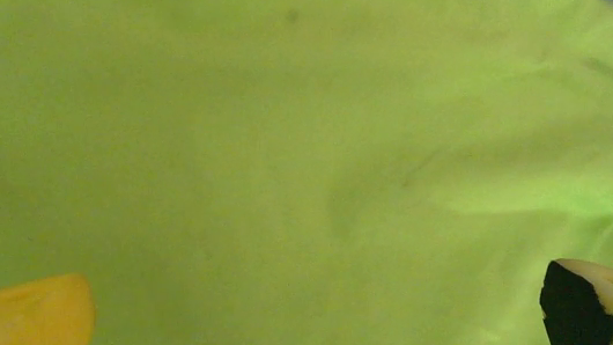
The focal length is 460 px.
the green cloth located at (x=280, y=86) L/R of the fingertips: Left
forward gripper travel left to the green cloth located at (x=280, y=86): 10.7 centimeters
